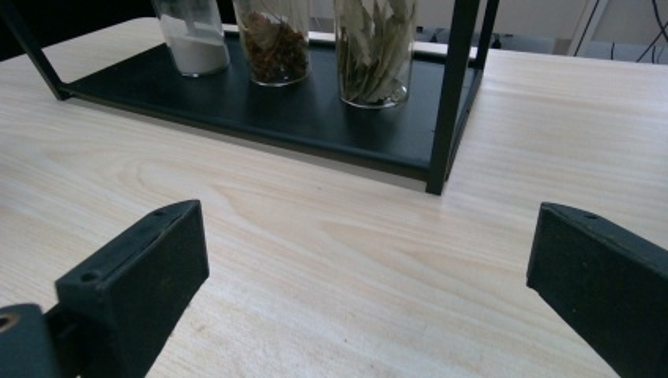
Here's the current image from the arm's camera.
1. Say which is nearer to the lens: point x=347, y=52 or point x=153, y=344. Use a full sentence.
Checking point x=347, y=52 against point x=153, y=344, the one with less depth is point x=153, y=344.
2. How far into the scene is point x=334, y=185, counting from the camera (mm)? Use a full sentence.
Point x=334, y=185 appears at a camera distance of 234 millimeters.
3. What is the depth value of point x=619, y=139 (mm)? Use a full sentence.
Measured from the camera, point x=619, y=139 is 260 millimeters away.
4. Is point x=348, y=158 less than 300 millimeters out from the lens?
Yes.
